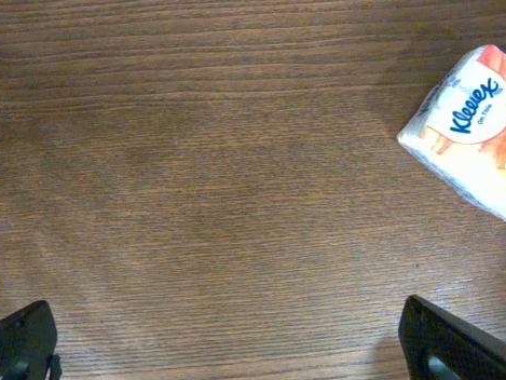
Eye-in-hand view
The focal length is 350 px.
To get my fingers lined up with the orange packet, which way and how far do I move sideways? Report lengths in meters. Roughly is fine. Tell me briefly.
Around 0.11 m right.
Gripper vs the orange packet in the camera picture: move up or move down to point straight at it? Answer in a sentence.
It has to go up to point at the orange packet.
